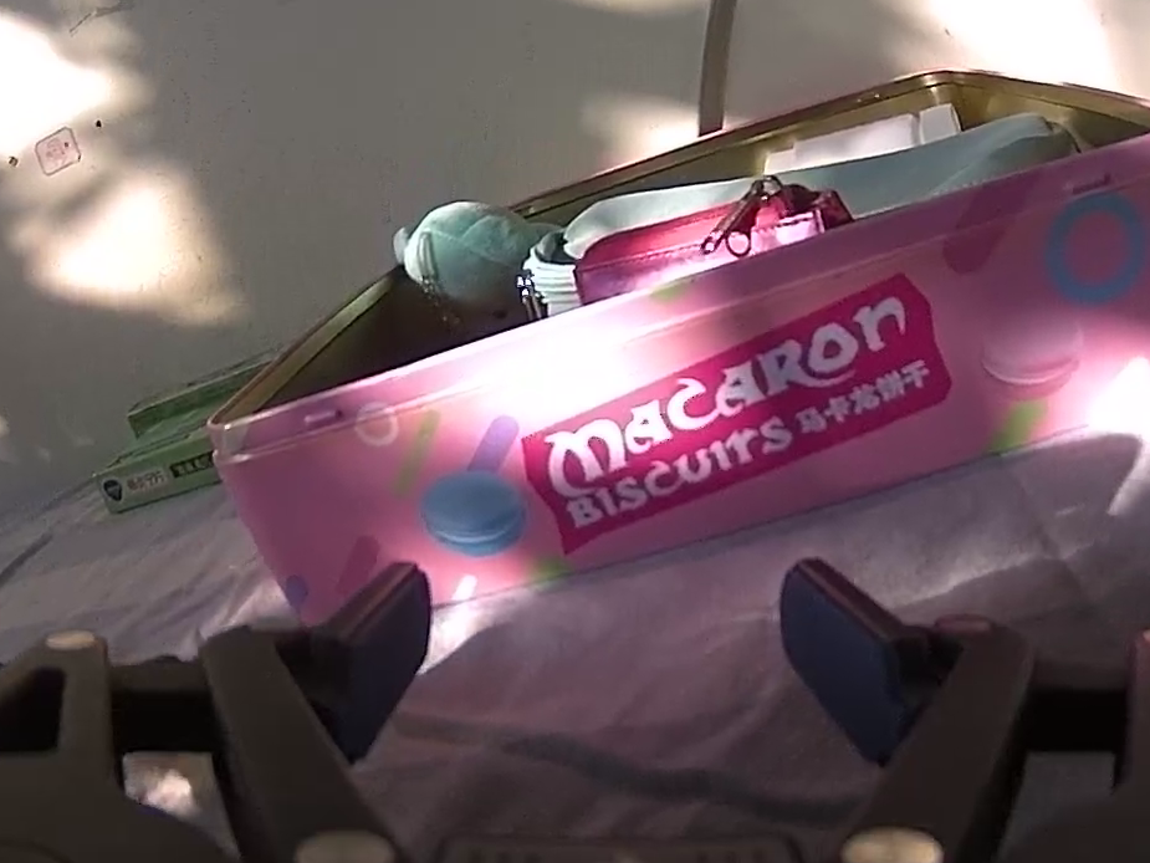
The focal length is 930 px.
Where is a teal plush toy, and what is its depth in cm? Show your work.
Location: (468, 249)
Edge pixels: (450, 303), (485, 205)
Span in pixels = √((485 - 450)² + (303 - 205)²) = 104 px
Physical span ≈ 4.8 cm
Depth = focal length × physical span / span in pixels = 930 × 4.8 / 104 = 42.9 cm
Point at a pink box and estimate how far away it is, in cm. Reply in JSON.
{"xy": [1047, 300], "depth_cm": 21.4}
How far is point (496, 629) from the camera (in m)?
0.239
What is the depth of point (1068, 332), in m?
0.217
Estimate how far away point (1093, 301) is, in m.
0.213
